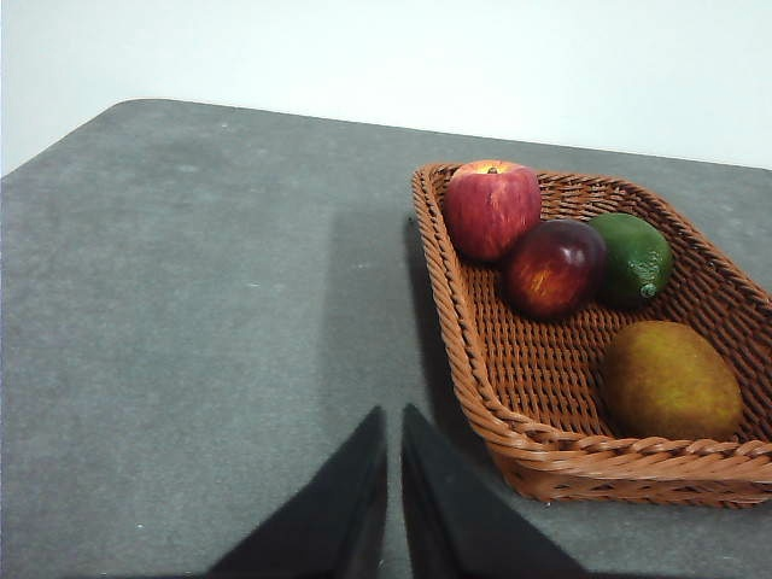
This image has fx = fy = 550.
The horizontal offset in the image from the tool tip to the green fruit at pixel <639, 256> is 15.4 centimetres right.
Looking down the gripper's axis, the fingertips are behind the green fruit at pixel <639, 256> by 22.9 centimetres.
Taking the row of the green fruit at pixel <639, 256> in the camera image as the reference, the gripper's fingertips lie below it.
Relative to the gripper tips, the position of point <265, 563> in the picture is lower.
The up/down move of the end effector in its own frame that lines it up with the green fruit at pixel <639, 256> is 3.1 centimetres down.
